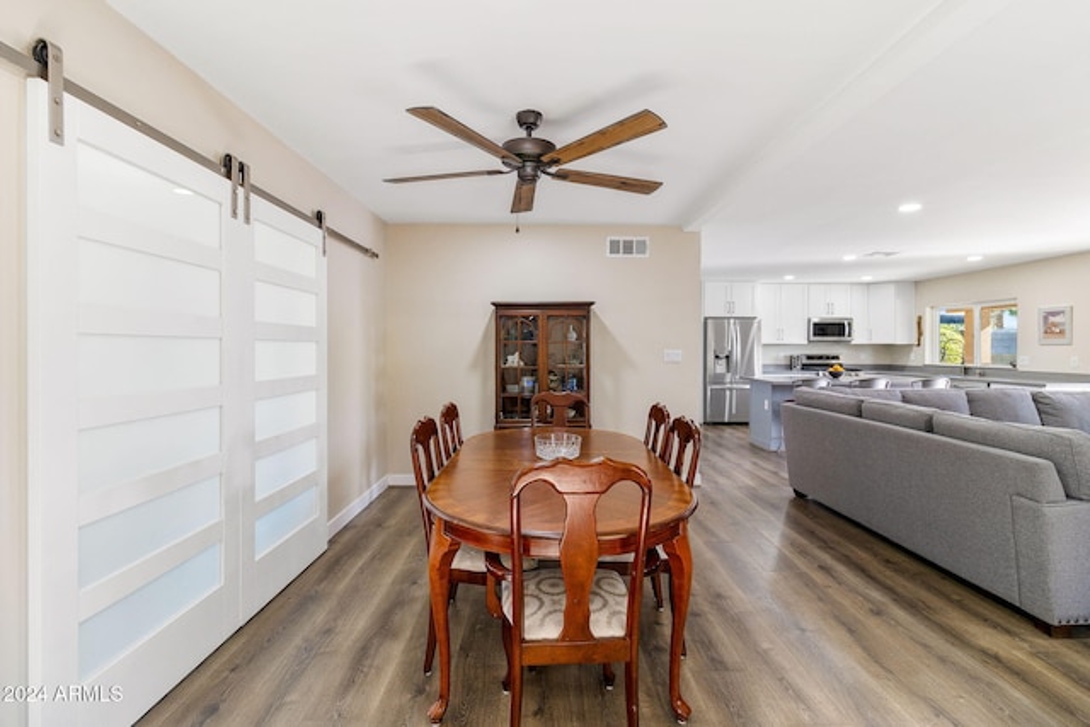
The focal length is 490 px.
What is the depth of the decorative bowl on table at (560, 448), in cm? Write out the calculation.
Endpoints: (534, 447), (581, 445)
True span ≈ 24.2 cm
Span in the image = √((581 - 534)² + (447 - 445)²) = 47 px
Depth = focal length · true span / span in the image = 490 · 24.2 / 47 = 252.3 cm
